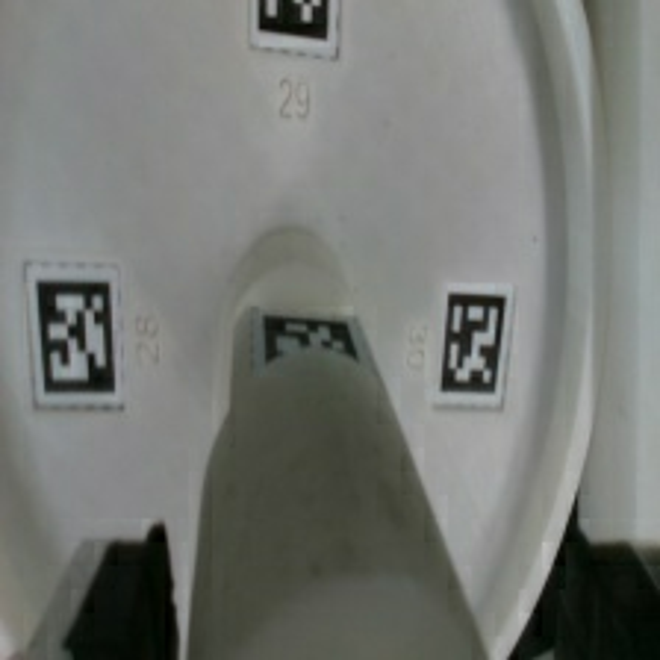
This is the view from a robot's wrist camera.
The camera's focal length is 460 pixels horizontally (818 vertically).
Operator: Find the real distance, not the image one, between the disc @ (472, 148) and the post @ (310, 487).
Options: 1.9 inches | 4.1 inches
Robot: 4.1 inches
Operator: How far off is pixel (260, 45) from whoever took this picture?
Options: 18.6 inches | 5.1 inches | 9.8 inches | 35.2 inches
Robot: 5.1 inches
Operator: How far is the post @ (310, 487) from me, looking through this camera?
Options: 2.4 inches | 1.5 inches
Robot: 2.4 inches
